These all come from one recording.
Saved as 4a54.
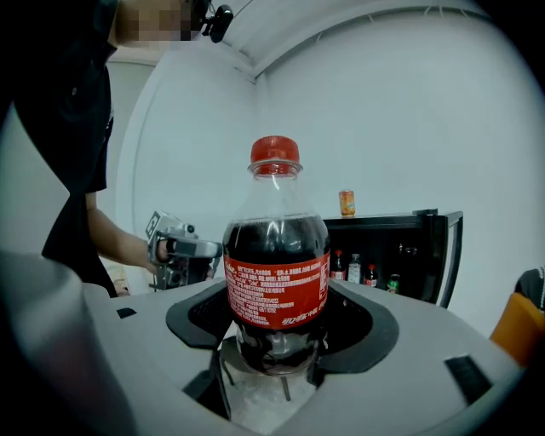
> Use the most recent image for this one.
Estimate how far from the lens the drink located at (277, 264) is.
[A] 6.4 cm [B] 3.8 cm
A
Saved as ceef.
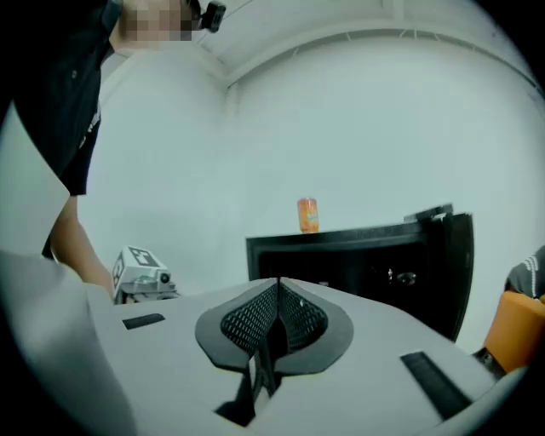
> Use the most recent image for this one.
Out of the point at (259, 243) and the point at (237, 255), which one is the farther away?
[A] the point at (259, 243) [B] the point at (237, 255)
B
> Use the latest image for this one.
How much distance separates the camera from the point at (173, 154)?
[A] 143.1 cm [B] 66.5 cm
B
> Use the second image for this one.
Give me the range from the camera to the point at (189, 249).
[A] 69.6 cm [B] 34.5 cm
A
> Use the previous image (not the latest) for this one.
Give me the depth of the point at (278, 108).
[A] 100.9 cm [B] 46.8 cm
A
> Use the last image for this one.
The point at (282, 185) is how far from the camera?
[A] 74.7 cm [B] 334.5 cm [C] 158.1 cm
A
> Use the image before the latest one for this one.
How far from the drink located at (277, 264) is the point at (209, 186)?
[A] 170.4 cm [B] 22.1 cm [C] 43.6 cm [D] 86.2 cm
D
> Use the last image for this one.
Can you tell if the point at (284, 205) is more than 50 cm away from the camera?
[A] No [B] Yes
B
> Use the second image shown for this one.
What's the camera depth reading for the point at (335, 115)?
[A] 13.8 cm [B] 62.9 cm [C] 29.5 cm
B
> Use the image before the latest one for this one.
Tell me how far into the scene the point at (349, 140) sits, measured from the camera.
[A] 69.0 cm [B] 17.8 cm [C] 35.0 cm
A
